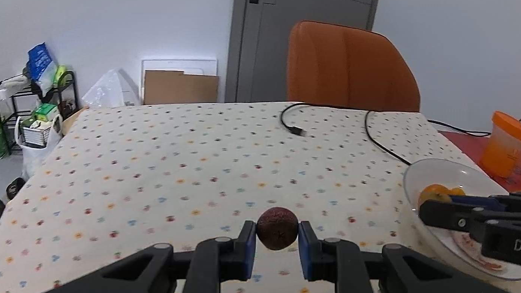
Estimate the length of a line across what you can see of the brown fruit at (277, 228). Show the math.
True size ≈ 2.3 cm
Edge pixels: (277, 207), (277, 249)
Size in the image = 249 - 207 = 42 px
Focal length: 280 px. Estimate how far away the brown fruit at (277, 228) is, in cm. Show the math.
Distance from the camera = focal length * true size / size in the image = 280 * 2.3 / 42 = 15.3 cm
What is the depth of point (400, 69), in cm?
73.0
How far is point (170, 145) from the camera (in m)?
0.349
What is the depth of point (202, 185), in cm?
29.2
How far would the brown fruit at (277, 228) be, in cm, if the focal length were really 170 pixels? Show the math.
Distance from the camera = focal length * true size / size in the image = 170 * 2.3 / 42 = 9.3 cm
